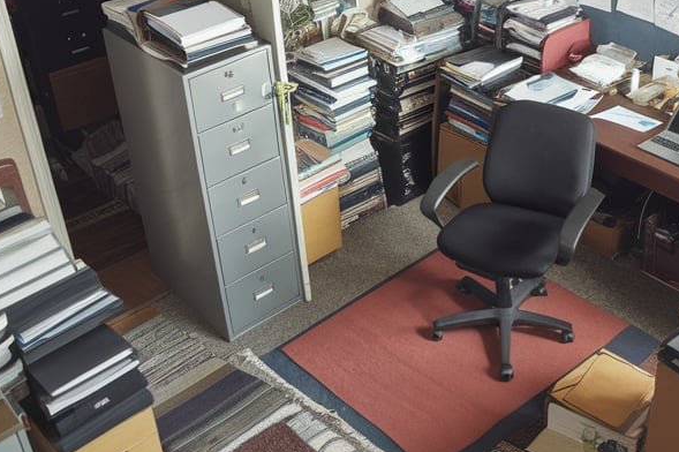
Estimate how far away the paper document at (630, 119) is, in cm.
405.1
